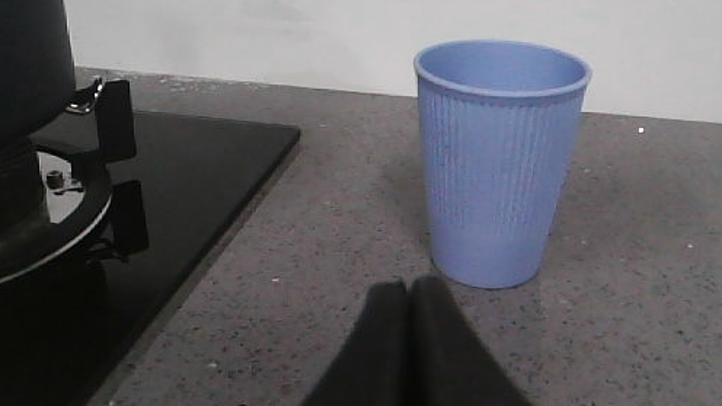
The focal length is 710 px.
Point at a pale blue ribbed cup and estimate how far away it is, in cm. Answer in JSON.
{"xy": [501, 162], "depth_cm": 30.6}
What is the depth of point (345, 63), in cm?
59.8
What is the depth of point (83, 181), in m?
0.406
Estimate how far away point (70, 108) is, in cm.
39.3
